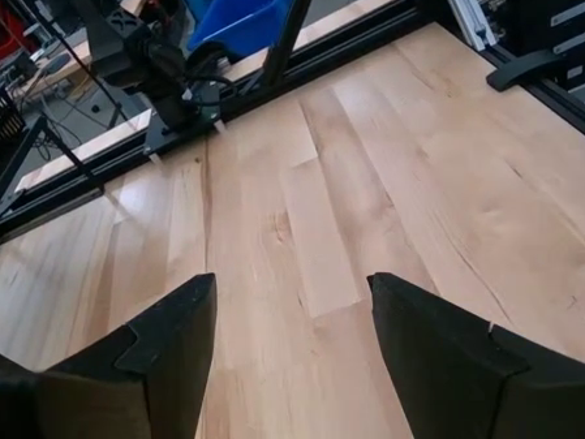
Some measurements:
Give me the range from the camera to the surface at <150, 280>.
0.429m
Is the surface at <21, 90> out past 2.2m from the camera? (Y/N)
N
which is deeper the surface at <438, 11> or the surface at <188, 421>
the surface at <438, 11>
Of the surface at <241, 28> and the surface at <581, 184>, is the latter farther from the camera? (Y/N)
N
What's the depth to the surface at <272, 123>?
0.541m
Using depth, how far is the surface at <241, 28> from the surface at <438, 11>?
1.187m
